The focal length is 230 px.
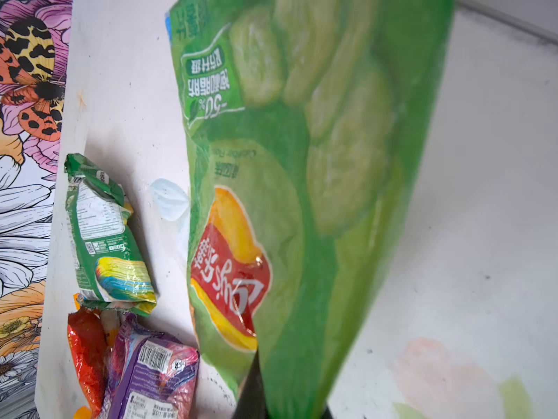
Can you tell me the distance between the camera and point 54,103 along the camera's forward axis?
1.187ft

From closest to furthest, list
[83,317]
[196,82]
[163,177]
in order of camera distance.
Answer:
1. [196,82]
2. [163,177]
3. [83,317]

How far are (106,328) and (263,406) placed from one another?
1.015 ft

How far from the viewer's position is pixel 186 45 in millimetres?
155

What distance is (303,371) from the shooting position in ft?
0.231

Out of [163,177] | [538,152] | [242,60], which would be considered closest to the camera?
[538,152]

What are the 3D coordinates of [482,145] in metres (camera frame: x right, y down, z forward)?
(0.083, -0.024, 0.096)

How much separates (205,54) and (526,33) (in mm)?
147

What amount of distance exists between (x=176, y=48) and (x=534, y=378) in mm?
247

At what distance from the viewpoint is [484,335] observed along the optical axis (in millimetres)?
98

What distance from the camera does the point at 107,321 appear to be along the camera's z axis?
0.279 meters

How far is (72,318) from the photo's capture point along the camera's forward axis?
23.9 cm

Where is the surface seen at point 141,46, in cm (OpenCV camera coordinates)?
(-12.4, -13.7, 22.1)

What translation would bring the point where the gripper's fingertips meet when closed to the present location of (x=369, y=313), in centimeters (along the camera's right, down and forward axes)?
(4.9, -0.2, 3.3)

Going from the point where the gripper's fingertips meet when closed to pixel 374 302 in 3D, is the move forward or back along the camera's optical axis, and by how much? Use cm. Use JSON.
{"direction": "forward", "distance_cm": 3.1}

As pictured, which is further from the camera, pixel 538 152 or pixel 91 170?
pixel 91 170

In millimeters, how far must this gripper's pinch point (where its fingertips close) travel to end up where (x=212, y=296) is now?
44

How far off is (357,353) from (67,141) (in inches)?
17.06

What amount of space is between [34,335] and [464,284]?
35.26 inches

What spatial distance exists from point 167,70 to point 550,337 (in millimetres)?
276

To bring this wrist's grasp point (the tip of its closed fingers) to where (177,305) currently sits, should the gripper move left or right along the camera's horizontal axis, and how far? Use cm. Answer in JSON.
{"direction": "left", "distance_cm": 9.7}

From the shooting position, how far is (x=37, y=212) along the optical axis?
0.429 metres

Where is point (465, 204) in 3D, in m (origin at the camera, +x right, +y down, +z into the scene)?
(0.080, -0.002, 0.100)

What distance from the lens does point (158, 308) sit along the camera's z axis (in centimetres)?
24.2

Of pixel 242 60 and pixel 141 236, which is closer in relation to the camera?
pixel 242 60

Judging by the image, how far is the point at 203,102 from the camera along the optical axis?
147 millimetres

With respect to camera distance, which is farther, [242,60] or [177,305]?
[177,305]
